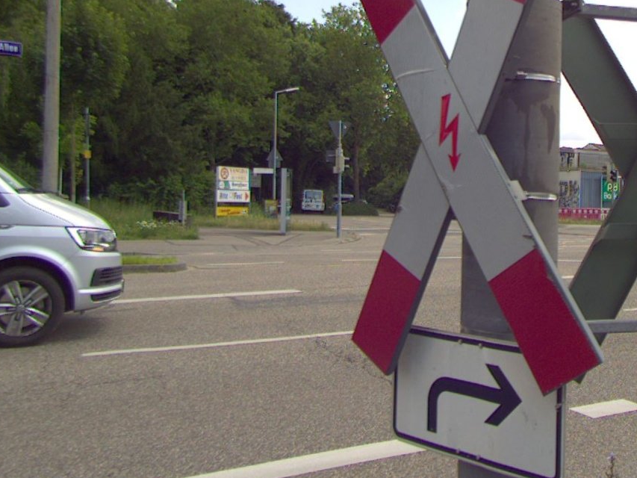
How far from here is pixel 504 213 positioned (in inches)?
67.9

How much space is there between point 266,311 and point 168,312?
1.03 m

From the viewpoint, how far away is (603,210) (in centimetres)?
221

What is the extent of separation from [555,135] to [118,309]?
741cm

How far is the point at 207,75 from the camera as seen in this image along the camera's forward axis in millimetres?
61203

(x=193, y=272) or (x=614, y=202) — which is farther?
(x=193, y=272)

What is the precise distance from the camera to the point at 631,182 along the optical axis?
225 centimetres

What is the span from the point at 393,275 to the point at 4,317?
5.32 m

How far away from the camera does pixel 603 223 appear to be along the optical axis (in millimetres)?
2162

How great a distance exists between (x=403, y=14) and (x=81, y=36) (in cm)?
2265

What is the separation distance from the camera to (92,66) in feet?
74.7

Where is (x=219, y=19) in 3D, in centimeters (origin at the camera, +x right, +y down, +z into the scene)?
(-714, -1571, 5593)

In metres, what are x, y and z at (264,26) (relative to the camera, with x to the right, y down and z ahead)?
(-4.22, -16.54, 60.33)

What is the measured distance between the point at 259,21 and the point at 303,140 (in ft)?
33.0

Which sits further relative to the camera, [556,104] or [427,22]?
[427,22]

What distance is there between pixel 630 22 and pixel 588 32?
397 millimetres

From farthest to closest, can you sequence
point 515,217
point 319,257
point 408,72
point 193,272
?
1. point 319,257
2. point 193,272
3. point 408,72
4. point 515,217

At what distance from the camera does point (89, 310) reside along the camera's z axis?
8628mm

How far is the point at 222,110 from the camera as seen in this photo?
5235cm

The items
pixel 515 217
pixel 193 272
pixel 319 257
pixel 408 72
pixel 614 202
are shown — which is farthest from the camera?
pixel 319 257

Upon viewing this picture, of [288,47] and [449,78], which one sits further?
[288,47]

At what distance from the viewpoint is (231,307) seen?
885 cm

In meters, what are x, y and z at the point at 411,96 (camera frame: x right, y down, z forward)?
(0.24, -0.36, 1.89)
